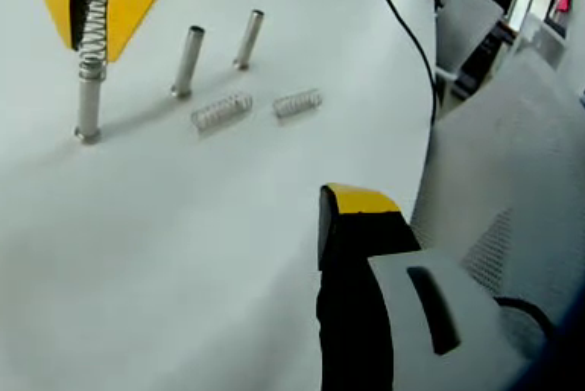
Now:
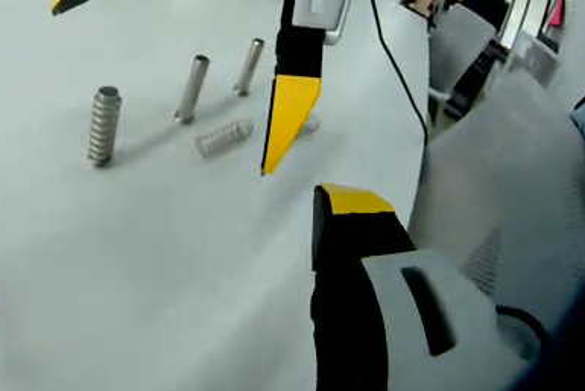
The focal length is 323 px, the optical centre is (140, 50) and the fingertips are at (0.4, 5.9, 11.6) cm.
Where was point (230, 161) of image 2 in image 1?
[228, 136]
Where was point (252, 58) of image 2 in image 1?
[252, 30]
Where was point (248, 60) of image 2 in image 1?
[247, 32]
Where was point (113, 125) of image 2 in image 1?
[100, 98]
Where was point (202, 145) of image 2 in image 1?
[199, 120]
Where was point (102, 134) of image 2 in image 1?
[90, 108]
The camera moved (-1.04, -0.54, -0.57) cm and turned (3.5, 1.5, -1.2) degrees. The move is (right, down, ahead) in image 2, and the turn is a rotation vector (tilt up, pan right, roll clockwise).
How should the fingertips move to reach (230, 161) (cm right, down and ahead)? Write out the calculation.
Same point in image 1: (228, 136)
Lens distortion: too large to triangulate
Depth ≈ 22.1 cm
Right of the camera ≈ 6.6 cm
Down from the camera ≈ 8.2 cm
From the fingertips = (right, down, depth) − fingertips = (6.6, 8.2, 22.1) − (0.4, 5.9, 11.6) = (6.2, 2.3, 10.5) cm
Between the fingers? no
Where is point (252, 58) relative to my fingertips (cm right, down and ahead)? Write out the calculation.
Same point in image 1: (252, 30)
Lens distortion: small
Corrected for the turn = (252, 30) rotated by (-3.5, -1.5, 1.2) degrees = (243, 52)
Parallax in x = 243 − 252 = -9 px, too small to triangulate
Depth ≈ 28.5 cm
Right of the camera ≈ 10.4 cm
Down from the camera ≈ 0.8 cm
From the fingertips = (right, down, depth) − fingertips = (10.4, 0.8, 28.5) − (0.4, 5.9, 11.6) = (10.0, -5.1, 16.9) cm
Between the fingers? no
